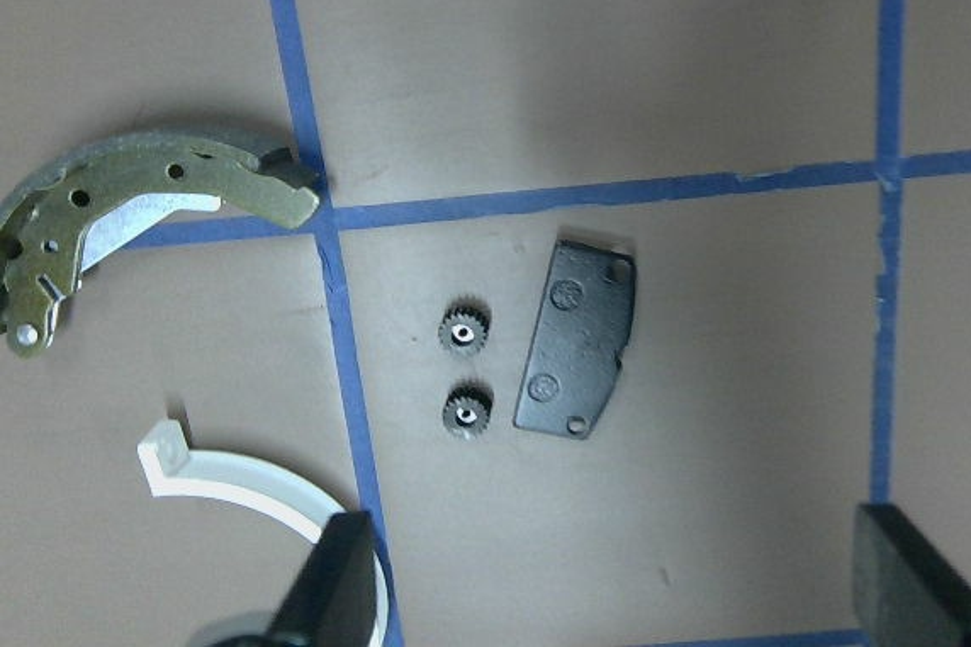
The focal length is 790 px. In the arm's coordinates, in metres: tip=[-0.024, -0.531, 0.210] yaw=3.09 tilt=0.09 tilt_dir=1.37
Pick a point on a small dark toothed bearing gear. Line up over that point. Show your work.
Small dark toothed bearing gear: at (465, 325)
Going straight down, the gripper lands at: (584, 292)
Gap right in the picture ≈ -0.052 m
Gap up in the picture ≈ -0.015 m
Picture right, in the arm's axes = (cos(yaw), sin(yaw)) = (cos(3.09), sin(3.09)) = (-0.999, 0.052)
Picture up, in the arm's axes = (-sin(yaw), cos(yaw)) = (-0.052, -0.999)
Move = gap right · picture right + gap up · picture up = -0.052 · (-0.999, 0.052) + (-0.015) · (-0.052, -0.999) = (0.053, 0.012) m
Goal = tip + move = (-0.024, -0.531) + (0.053, 0.012) = (0.029, -0.519) m
Distance to move = √(0.053² + 0.012²) = 0.054 m
Lined up before moving (within 0.02 m)? 0.054 ≥ 0.02, so no
